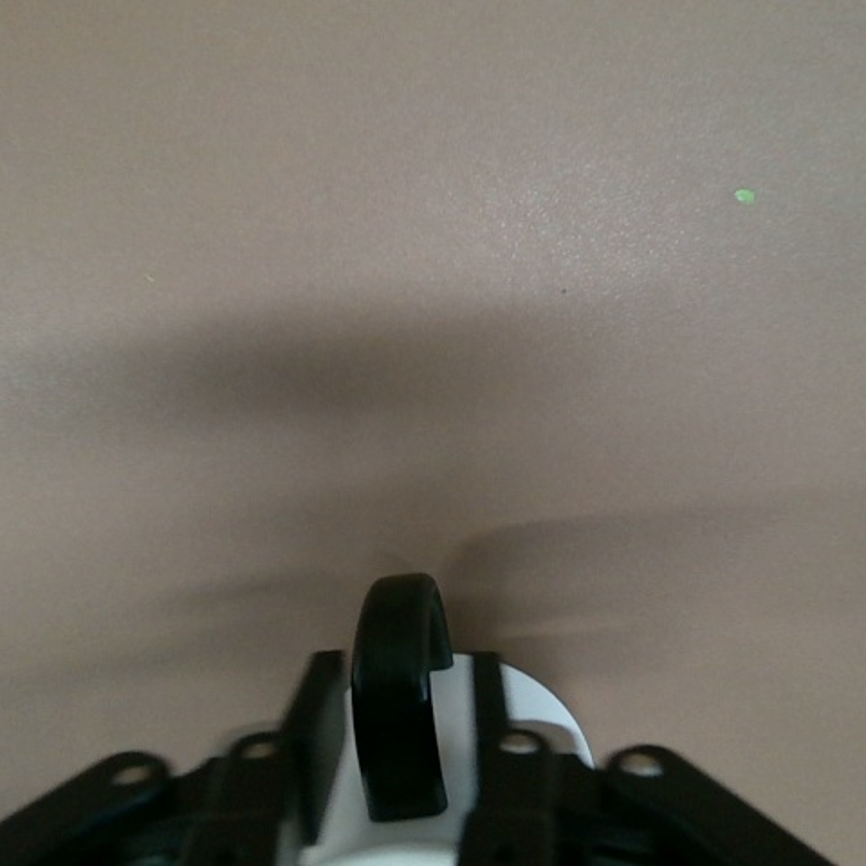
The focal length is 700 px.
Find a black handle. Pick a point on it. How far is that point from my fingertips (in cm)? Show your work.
Where the fingertips would meet: pixel (405, 690), depth: about 16.4 cm
Black handle: pixel (401, 635), depth: about 14.3 cm
Ahead = object depth - fingertip depth = 14.3 - 16.4 = -2.1 cm
Right of the fingertips: about 0.0 cm
Down from the fingertips: about -1.9 cm
Straight-line distance = sqrt(ahead^2 + right^2 + down^2) = sqrt((-2.1)^2 + 0.0^2 + (-1.9)^2) = 2.8 cm
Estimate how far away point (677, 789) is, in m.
0.102
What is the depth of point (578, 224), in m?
0.185
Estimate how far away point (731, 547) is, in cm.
20.0
